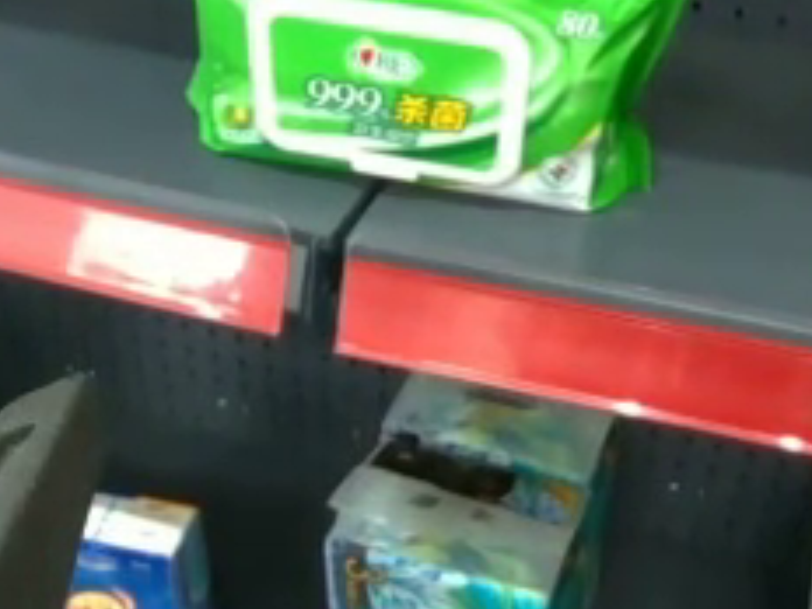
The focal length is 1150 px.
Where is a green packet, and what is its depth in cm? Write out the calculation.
Position in the image: (432, 36)
Endpoints: (198, 13), (645, 76)
Span in pixels = sqrt((645 - 198)^2 + (76 - 13)^2) = 451 px
Actual span ≈ 18.0 cm
Distance from the camera = focal length * actual span / span in pixels = 1150 * 18.0 / 451 = 45.9 cm
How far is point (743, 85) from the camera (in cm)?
59.1
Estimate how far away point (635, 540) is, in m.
0.865
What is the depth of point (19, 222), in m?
0.484
